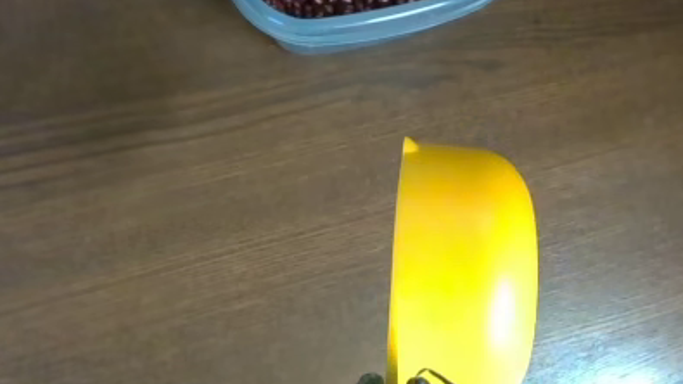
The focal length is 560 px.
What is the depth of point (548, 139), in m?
0.379
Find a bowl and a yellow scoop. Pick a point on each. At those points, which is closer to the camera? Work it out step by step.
Bowl: at (338, 33), depth ≈ 29.2 cm
Yellow scoop: at (464, 296), depth ≈ 9.5 cm
Depths: 9.5 < 29.2
Closer: yellow scoop
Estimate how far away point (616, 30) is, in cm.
40.2
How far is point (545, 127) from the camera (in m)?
0.380
